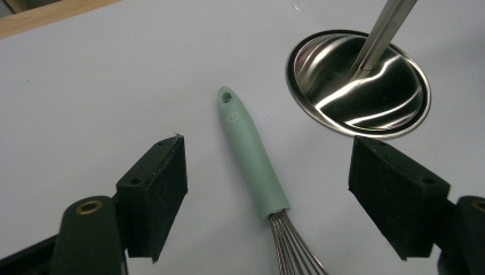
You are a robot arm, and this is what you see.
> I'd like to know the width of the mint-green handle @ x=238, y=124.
2.2 cm
